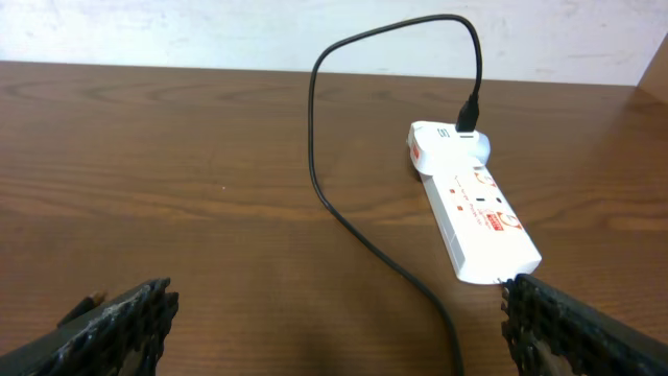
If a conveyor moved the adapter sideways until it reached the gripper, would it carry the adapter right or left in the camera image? Left.
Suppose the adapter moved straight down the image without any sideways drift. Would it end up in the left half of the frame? No.
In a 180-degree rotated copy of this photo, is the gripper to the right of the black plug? Yes.
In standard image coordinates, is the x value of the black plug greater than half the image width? Yes.
